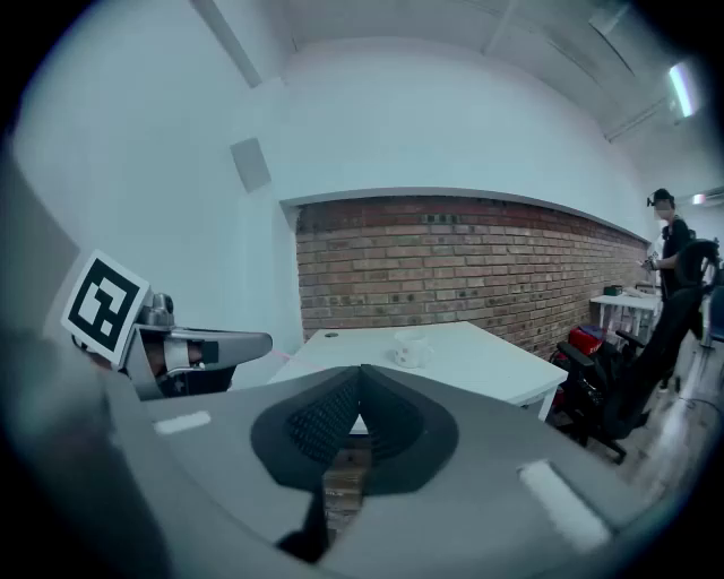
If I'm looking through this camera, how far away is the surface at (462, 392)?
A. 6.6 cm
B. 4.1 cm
A
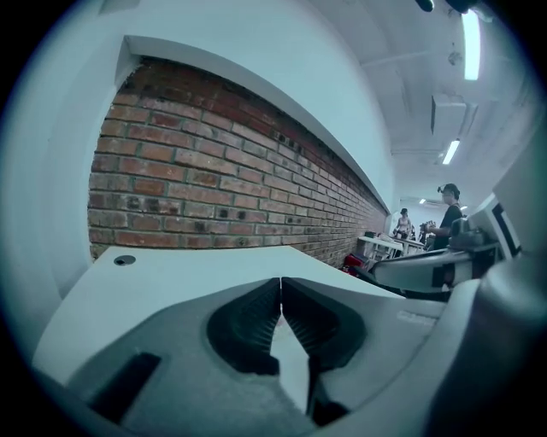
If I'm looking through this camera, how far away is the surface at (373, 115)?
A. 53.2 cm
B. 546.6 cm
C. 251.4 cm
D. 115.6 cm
D
